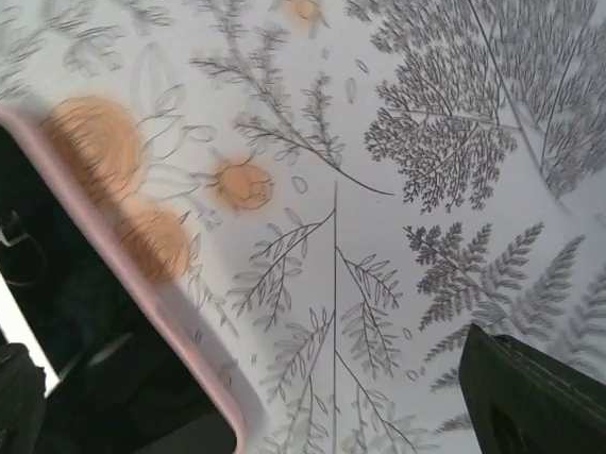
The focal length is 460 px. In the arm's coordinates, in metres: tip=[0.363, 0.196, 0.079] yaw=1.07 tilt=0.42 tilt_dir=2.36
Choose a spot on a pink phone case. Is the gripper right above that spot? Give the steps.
Pink phone case: pixel (50, 166)
Where the gripper would land: (238, 286)
Error right in the picture ≈ -0.065 m
Error up in the picture ≈ 0.044 m
Picture right, in the arm's axes = (cos(yaw), sin(yaw)) = (cos(1.07), sin(1.07)) = (0.480, 0.877)
Picture up, in the arm's axes = (-sin(yaw), cos(yaw)) = (-0.877, 0.480)
Move = error right × picture right + error up × picture up = -0.065 × (0.480, 0.877) + 0.044 × (-0.877, 0.480) = (-0.070, -0.036) m
Target = tip + move = (0.363, 0.196) + (-0.070, -0.036) = (0.293, 0.160) m
Length of the move = √((-0.070)² + (-0.036)²) = 0.079 m
Lined up (within 0.02 m)? 0.079 ≥ 0.02, so no
